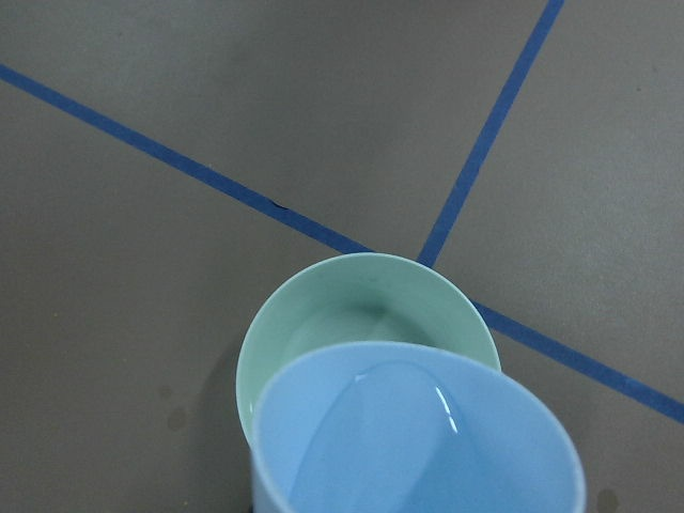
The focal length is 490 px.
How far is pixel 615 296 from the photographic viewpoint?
0.894 ft

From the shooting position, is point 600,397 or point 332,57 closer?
point 600,397

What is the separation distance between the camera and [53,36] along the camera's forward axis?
1.157 feet

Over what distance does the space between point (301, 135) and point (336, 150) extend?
25mm

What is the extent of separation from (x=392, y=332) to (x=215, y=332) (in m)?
0.10

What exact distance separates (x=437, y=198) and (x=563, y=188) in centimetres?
7.5

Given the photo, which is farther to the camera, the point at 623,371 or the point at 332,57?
the point at 332,57

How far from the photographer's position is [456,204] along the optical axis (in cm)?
29.4

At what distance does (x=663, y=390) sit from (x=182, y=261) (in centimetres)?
27.2

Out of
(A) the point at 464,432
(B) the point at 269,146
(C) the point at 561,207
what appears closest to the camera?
(A) the point at 464,432

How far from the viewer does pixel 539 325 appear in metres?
0.27

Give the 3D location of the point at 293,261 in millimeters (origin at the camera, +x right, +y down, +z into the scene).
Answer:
(-29, 4, 288)

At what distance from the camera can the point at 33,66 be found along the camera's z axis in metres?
0.34

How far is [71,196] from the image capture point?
0.31 metres

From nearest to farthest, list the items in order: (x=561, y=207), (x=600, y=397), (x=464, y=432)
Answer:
(x=464, y=432)
(x=600, y=397)
(x=561, y=207)

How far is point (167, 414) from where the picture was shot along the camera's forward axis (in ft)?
0.86

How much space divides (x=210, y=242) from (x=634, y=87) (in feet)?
0.94

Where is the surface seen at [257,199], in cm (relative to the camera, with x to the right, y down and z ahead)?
(-5.2, -3.4, 30.2)

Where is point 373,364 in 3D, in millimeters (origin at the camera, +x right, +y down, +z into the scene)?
(11, 39, 176)

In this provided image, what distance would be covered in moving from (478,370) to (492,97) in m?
0.21

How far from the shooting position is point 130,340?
0.28 metres

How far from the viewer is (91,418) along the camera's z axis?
0.27 m

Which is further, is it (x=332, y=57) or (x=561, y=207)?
(x=332, y=57)
